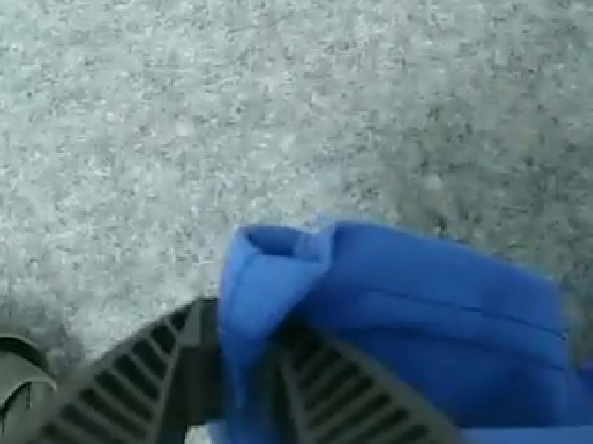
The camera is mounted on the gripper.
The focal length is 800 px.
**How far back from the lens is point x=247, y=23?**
10.3 inches

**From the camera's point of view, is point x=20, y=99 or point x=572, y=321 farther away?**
point x=20, y=99

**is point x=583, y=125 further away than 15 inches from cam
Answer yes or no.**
no

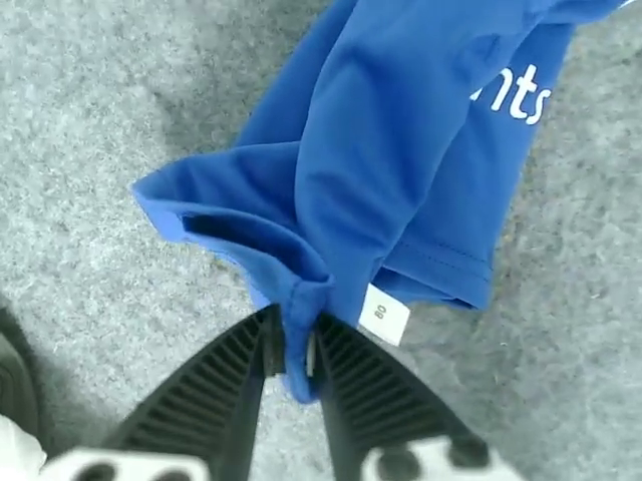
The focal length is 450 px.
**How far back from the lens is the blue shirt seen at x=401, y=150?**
5.6 inches

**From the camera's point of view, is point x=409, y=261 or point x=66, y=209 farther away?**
point x=66, y=209

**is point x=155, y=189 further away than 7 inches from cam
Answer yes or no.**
no

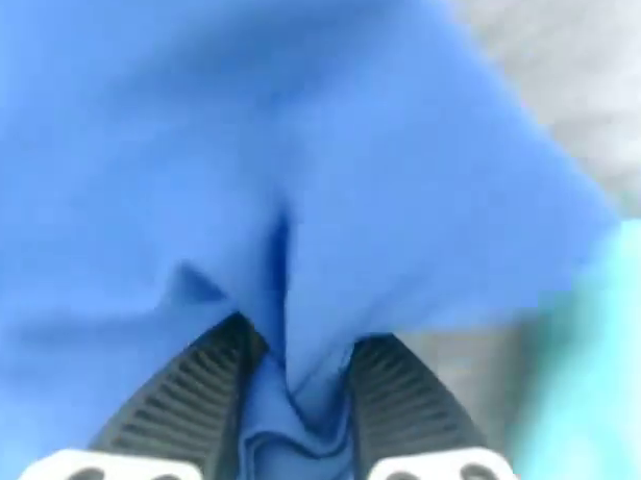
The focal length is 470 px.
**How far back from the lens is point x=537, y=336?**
6.0 inches

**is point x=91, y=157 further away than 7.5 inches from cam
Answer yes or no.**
no

